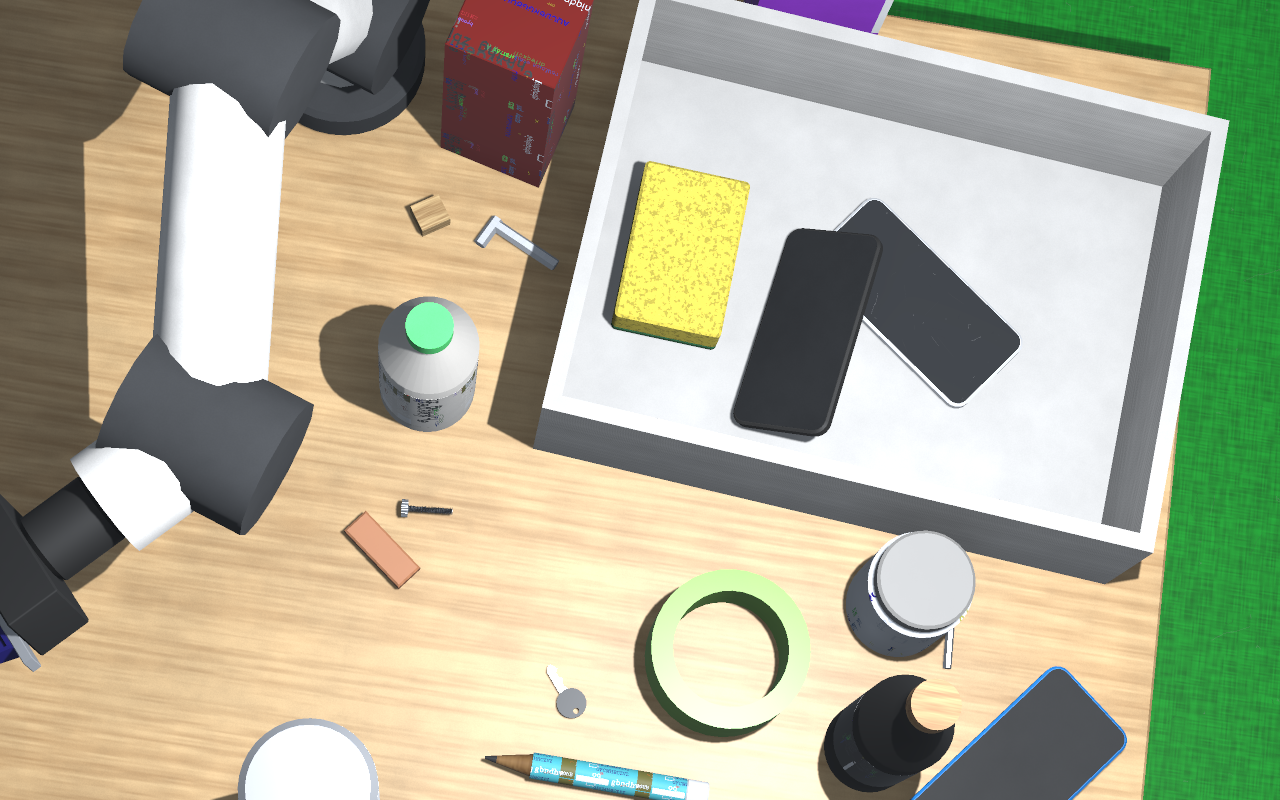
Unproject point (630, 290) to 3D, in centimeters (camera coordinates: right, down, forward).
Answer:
(-0.6, -7.4, 177.9)

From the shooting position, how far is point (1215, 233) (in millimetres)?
2685

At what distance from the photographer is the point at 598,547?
1.774 metres

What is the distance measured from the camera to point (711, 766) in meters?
1.746

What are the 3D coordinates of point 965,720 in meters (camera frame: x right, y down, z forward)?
(0.218, 0.215, 1.769)

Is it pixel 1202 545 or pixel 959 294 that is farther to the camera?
pixel 1202 545

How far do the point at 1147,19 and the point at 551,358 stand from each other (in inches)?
45.67

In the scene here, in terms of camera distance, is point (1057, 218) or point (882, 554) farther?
point (1057, 218)

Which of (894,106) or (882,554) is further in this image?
(894,106)

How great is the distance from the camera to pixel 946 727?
5.027ft

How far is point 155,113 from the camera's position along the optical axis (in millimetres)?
1819

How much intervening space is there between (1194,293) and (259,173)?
0.624 metres

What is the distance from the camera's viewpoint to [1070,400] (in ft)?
5.986

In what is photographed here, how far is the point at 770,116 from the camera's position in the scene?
1.854m

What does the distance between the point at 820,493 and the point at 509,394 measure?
227mm

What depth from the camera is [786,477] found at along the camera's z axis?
1.706 meters

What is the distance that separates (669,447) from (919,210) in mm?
283
